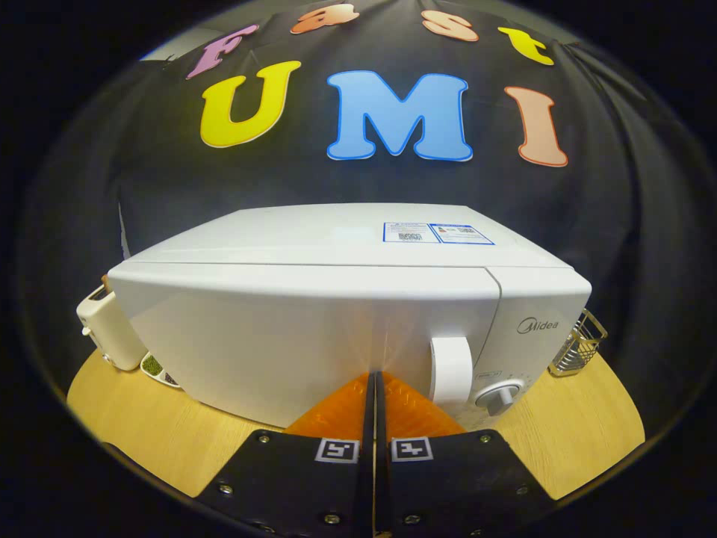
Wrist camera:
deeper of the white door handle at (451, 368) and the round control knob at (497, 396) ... the round control knob
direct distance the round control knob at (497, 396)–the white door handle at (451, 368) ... 7.5 cm
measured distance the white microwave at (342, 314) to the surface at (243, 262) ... 7.3 cm
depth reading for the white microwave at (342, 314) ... 11.3 cm
